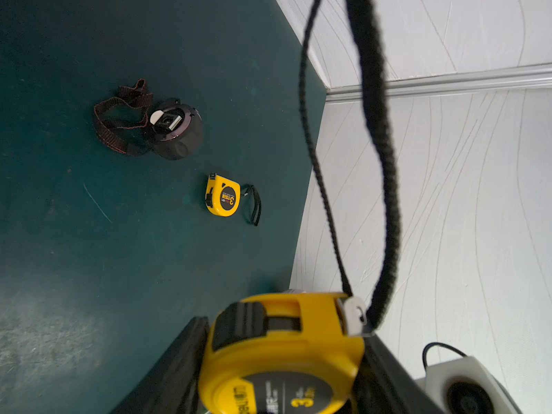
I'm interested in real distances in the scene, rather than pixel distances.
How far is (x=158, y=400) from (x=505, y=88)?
747 millimetres

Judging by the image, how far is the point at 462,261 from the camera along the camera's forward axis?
0.491 m

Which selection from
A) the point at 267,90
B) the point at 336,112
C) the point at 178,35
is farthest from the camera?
the point at 336,112

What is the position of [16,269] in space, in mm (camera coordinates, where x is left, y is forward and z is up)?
(217, 197, -49)

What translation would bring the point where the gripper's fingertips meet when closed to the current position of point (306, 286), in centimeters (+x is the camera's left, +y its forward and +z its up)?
(-7.7, 50.6, -14.4)

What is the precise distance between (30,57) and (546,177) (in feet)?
2.589

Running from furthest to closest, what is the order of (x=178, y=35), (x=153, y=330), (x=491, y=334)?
(x=491, y=334) > (x=153, y=330) > (x=178, y=35)

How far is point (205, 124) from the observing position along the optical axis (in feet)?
1.071

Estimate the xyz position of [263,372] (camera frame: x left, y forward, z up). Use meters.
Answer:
(0.004, 0.071, -0.046)

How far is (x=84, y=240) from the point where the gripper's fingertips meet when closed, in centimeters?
23.5

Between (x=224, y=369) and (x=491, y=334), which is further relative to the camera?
(x=491, y=334)

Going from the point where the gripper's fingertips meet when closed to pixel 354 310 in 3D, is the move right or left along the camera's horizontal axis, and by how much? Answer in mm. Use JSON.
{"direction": "right", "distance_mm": 25}

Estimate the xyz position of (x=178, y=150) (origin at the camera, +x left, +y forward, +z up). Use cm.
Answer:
(10.5, 25.0, 5.8)

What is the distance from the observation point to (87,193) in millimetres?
229

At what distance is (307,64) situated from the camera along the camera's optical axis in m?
0.526

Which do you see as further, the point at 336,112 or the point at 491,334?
the point at 336,112

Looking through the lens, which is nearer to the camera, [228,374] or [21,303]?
[228,374]

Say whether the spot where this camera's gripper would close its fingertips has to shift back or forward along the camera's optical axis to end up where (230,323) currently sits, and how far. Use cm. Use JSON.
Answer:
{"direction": "back", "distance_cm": 2.0}

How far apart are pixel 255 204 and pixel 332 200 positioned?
25.2 cm

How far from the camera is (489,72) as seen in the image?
49.6 cm

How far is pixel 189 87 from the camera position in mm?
299

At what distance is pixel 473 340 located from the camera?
467 mm

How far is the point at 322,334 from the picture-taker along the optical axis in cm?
7.2

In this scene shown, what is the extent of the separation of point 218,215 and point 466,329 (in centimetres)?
53.8

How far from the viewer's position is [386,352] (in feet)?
0.243

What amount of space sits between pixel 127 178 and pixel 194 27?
199 millimetres

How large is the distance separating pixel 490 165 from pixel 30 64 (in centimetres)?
72.9
